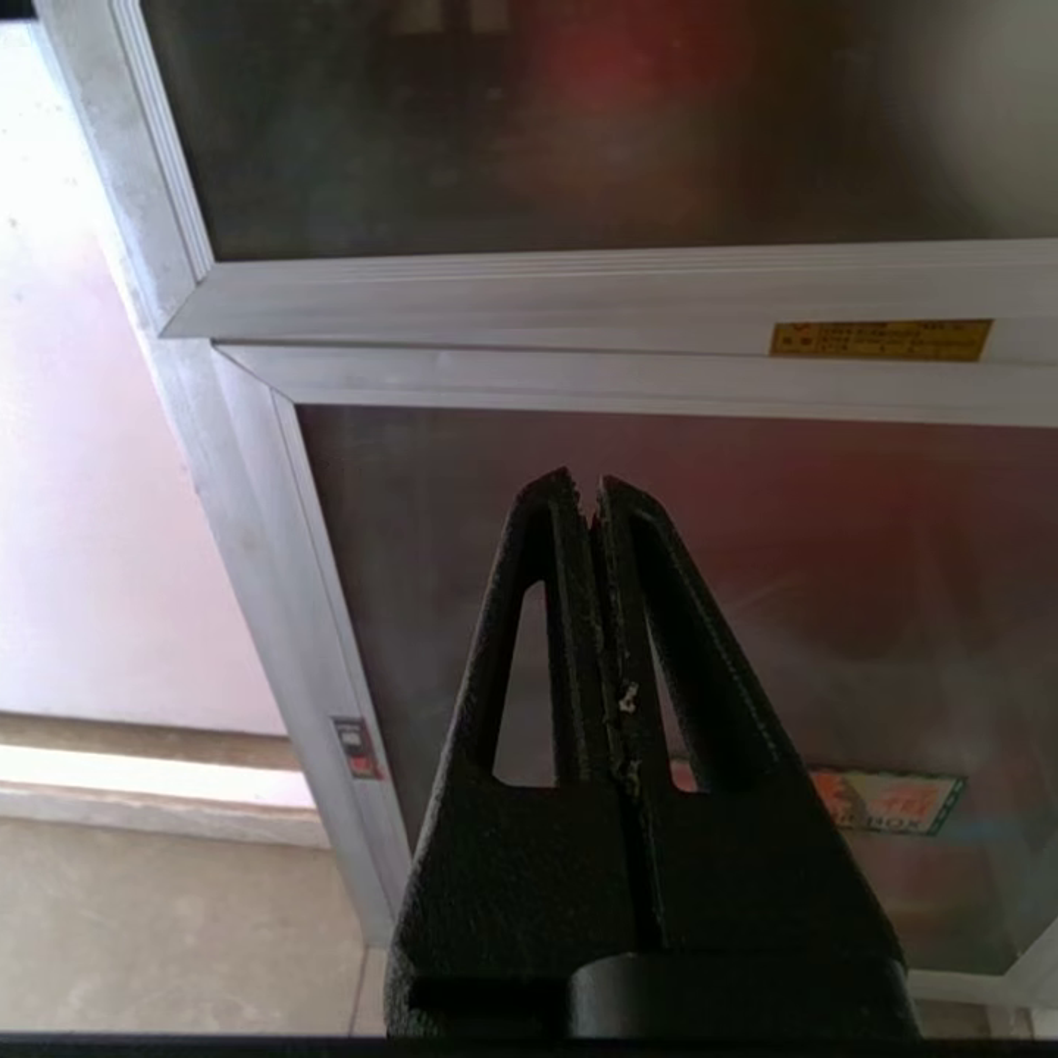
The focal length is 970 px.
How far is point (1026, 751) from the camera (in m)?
0.620
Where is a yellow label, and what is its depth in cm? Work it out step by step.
Position in the image: (902, 340)
Endpoints: (772, 343), (985, 340)
Span in pixels = √((985 − 772)² + (343 − 340)²) = 213 px
True span ≈ 8.6 cm
Depth = focal length × true span ÷ span in pixels = 970 × 8.6 ÷ 213 = 39.2 cm
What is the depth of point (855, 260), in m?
0.391
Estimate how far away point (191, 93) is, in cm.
38.4
